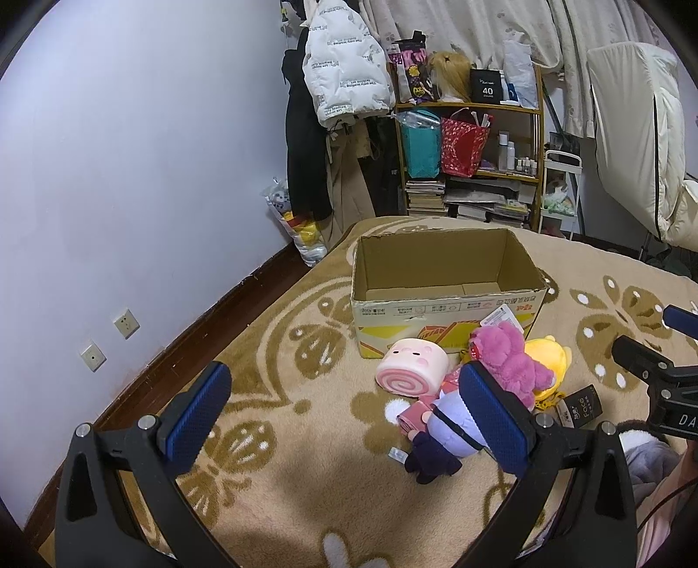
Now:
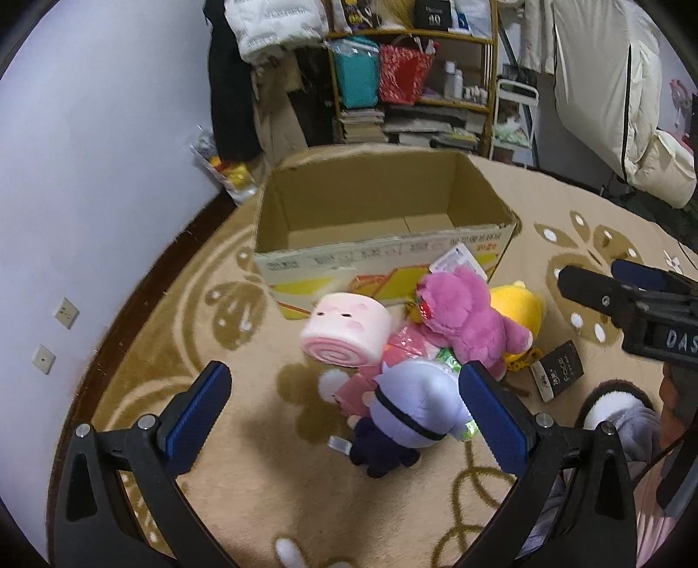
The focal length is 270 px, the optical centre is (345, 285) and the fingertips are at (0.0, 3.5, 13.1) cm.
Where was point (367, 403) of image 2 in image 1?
[425, 420]
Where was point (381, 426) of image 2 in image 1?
[435, 436]
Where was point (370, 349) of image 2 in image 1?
[432, 381]
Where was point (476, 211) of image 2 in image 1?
[518, 281]
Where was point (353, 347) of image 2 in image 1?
[419, 377]
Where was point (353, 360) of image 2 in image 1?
[416, 389]
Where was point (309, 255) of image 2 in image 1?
[395, 306]
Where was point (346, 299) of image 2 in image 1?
[416, 342]
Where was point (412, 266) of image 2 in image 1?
[467, 321]
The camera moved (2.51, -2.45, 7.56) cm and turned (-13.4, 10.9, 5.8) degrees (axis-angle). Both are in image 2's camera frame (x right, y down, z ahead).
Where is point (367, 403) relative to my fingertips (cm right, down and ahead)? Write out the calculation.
In image 1: (425, 420)
Lens distortion: too large to triangulate
Estimated depth ≈ 20.4 cm
Right of the camera ≈ 1.8 cm
Down from the camera ≈ 9.6 cm
From the fingertips = (right, down, depth) - fingertips = (1.8, 9.6, 20.4) - (0.0, 3.5, 13.1) = (1.8, 6.1, 7.3) cm
Between the fingers? no
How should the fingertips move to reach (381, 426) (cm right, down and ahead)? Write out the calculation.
In image 1: (435, 436)
Lens distortion: too large to triangulate
Estimated depth ≈ 17.2 cm
Right of the camera ≈ 2.6 cm
Down from the camera ≈ 10.1 cm
From the fingertips = (right, down, depth) - fingertips = (2.6, 10.1, 17.2) - (0.0, 3.5, 13.1) = (2.6, 6.6, 4.1) cm
Between the fingers? no
